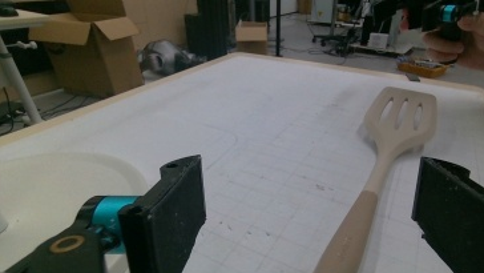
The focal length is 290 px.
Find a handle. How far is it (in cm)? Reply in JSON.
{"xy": [342, 256], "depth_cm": 18.0}
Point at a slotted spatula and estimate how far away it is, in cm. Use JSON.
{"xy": [400, 116], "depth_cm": 35.2}
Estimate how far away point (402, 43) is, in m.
3.489
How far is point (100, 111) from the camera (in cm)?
40.0
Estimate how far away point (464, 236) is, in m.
0.075
